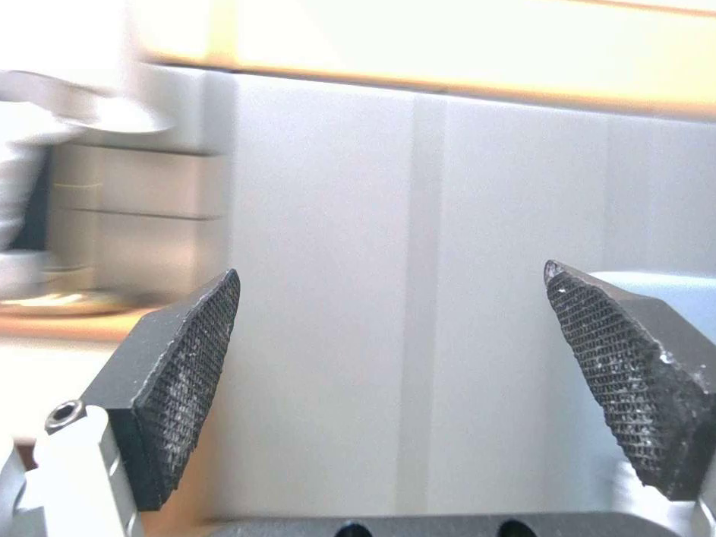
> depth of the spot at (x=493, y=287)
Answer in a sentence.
Seen from the camera, the spot at (x=493, y=287) lies at a depth of 879 mm.
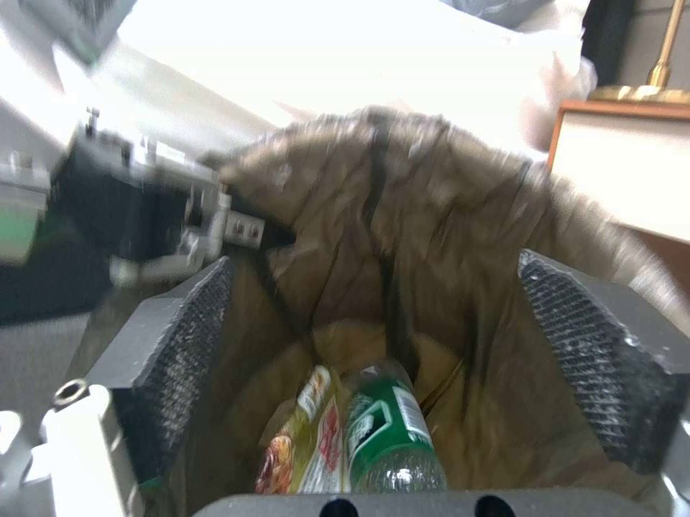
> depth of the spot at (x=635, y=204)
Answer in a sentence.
Seen from the camera, the spot at (x=635, y=204) lies at a depth of 618 mm.
